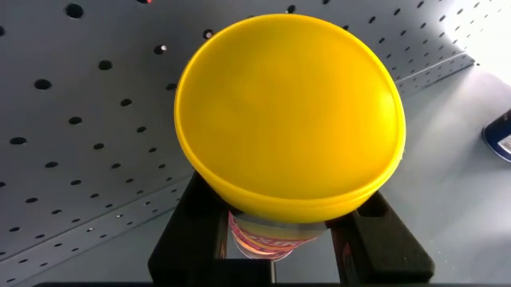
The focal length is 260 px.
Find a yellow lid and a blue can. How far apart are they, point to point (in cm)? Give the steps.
Yellow lid: at (290, 115), depth ≈ 7.4 cm
Blue can: at (497, 130), depth ≈ 31.5 cm
Offset across the image ≈ 28.8 cm
Depth offset = 31.5 − 7.4 = 24.1 cm
Total distance = √(offset across the image² + depth offset²) = √(28.8² + 24.1²) = 37.6 cm
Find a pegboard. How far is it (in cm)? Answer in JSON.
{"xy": [97, 54], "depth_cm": 12.9}
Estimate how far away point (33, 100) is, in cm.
13.0
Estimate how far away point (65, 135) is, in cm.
15.3
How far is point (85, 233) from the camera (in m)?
0.234
